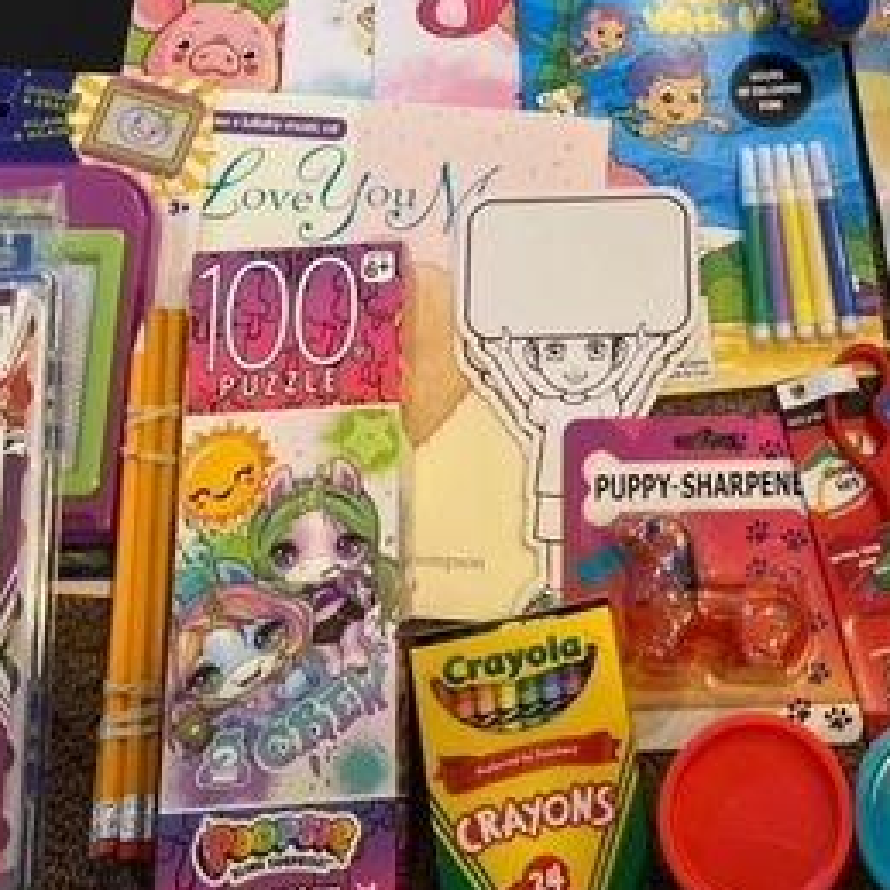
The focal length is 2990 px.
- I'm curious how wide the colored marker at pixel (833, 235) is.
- 0.3 in.
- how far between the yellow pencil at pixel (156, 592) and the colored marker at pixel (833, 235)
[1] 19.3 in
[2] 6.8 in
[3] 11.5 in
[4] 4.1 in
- 3
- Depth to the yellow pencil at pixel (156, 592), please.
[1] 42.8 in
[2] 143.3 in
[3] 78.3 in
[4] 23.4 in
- 1
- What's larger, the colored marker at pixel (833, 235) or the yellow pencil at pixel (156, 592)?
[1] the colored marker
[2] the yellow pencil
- 2
